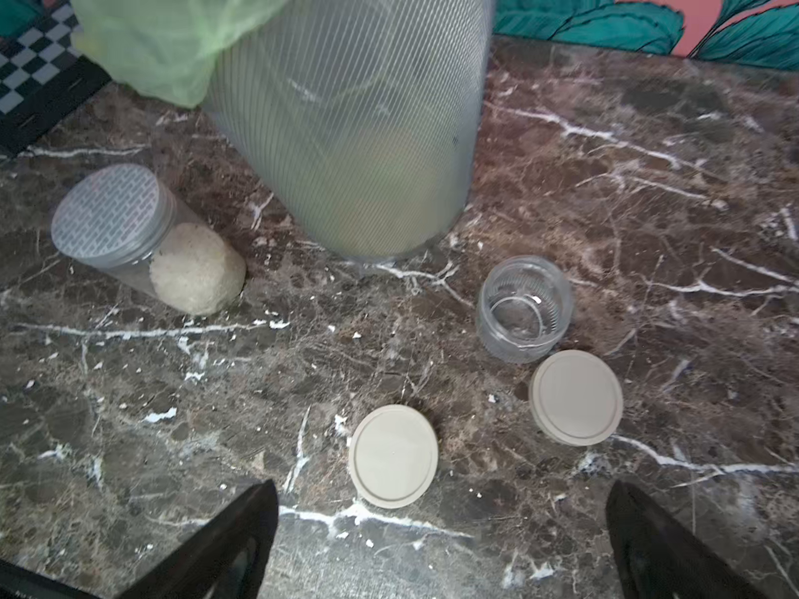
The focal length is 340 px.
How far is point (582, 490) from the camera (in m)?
0.295
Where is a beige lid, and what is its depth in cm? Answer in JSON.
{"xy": [395, 440], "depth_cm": 30.1}
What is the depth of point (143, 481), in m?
0.311
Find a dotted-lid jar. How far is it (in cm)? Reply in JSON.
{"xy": [122, 225], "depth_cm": 25.5}
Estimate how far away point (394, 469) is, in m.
0.296
